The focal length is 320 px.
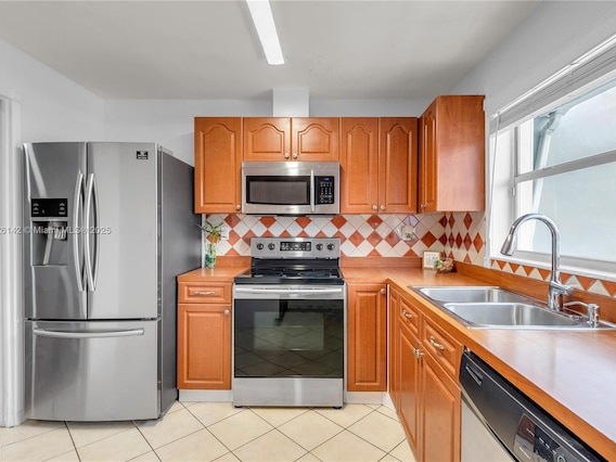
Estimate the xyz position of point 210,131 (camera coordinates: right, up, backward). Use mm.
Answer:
(-770, 791, -2547)

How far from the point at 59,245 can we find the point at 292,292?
1.50 metres

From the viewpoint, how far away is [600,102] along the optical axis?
1.34 meters

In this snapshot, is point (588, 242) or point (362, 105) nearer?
point (588, 242)

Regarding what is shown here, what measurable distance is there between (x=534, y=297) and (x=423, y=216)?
4.28 feet

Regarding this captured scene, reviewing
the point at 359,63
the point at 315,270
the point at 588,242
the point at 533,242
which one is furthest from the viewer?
the point at 315,270

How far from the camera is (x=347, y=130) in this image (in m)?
2.51

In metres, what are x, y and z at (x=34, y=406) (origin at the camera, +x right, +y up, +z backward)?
(-1.73, -1.11, -2.06)

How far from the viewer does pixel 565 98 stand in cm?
141

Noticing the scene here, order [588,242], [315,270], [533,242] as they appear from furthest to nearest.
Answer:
[315,270] → [533,242] → [588,242]

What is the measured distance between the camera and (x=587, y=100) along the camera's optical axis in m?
1.41

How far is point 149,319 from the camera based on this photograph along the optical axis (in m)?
2.08

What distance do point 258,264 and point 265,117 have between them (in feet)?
3.98

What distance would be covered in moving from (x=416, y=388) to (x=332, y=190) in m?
1.45

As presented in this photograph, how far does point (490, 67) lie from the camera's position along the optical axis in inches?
78.2

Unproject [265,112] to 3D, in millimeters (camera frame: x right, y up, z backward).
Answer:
(-384, 1074, -2871)

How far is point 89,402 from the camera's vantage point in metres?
2.04

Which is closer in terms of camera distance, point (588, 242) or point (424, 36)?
point (588, 242)

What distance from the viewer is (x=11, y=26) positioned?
1879mm

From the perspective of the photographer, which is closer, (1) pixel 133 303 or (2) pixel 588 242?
(2) pixel 588 242

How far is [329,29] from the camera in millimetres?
1803

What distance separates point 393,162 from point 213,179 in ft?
4.74

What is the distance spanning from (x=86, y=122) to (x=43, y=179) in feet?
3.08
